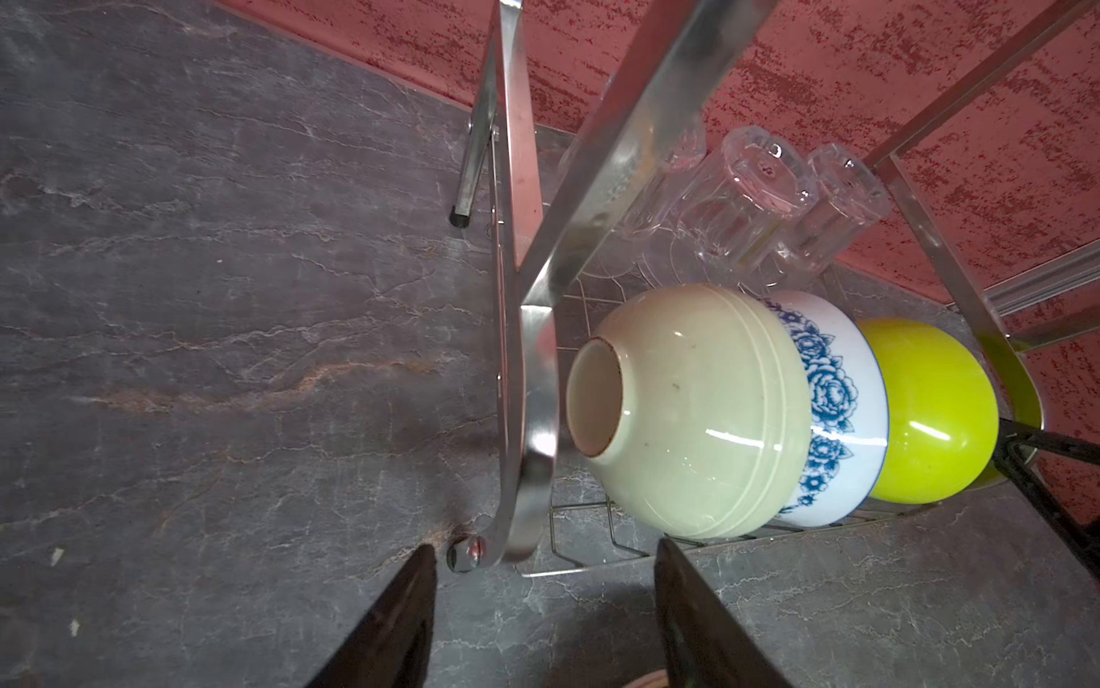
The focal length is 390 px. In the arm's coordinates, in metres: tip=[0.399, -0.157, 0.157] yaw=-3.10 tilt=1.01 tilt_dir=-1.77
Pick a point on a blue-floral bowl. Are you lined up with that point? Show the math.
Blue-floral bowl: pixel (849, 411)
Spot straight below the gripper: (446, 570)
Gap right in the picture ≈ 0.134 m
Gap up in the picture ≈ 0.050 m
Picture right, in the arm's axes = (cos(yaw), sin(yaw)) = (cos(-3.10), sin(-3.10)) = (-0.999, -0.042)
Picture up, in the arm's axes = (-sin(yaw), cos(yaw)) = (0.042, -0.999)
Move = gap right · picture right + gap up · picture up = 0.134 · (-0.999, -0.042) + 0.050 · (0.042, -0.999) = (-0.132, -0.056) m
Target = tip + move = (0.399, -0.157) + (-0.132, -0.056) = (0.267, -0.213) m
Distance to move = √((-0.132)² + (-0.056)²) = 0.143 m
Lined up (within 0.02 m)? 0.143 ≥ 0.02, so no
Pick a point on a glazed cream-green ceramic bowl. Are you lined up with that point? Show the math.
Glazed cream-green ceramic bowl: pixel (689, 393)
Spot straight below the gripper: (446, 570)
Gap right in the picture ≈ 0.062 m
Gap up in the picture ≈ 0.052 m
Picture right, in the arm's axes = (cos(yaw), sin(yaw)) = (cos(-3.10), sin(-3.10)) = (-0.999, -0.042)
Picture up, in the arm's axes = (-sin(yaw), cos(yaw)) = (0.042, -0.999)
Move = gap right · picture right + gap up · picture up = 0.062 · (-0.999, -0.042) + 0.052 · (0.042, -0.999) = (-0.060, -0.055) m
Target = tip + move = (0.399, -0.157) + (-0.060, -0.055) = (0.339, -0.212) m
Distance to move = √((-0.060)² + (-0.055)²) = 0.081 m
Lined up (within 0.02 m)? 0.081 ≥ 0.02, so no
